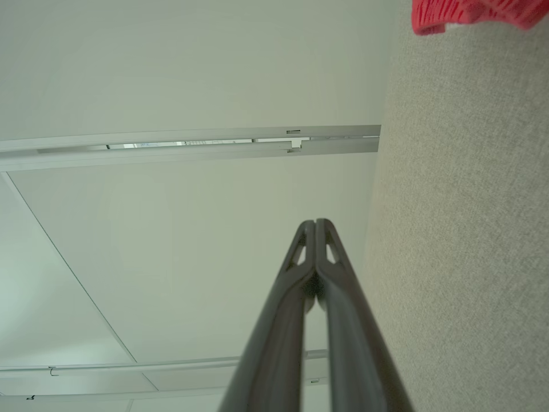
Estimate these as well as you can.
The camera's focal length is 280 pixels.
**Pixel (403, 173) is how far from the camera in millimetres? Number only.**
291

**Does pixel (270, 44) or pixel (188, 159) sit farther from the camera?**
pixel (188, 159)

**Along the viewing direction, how far away is pixel (46, 261) in millimetres? Number only.**
975

**What's the camera depth reading for pixel (237, 216) in millimetres? Number only.**
862

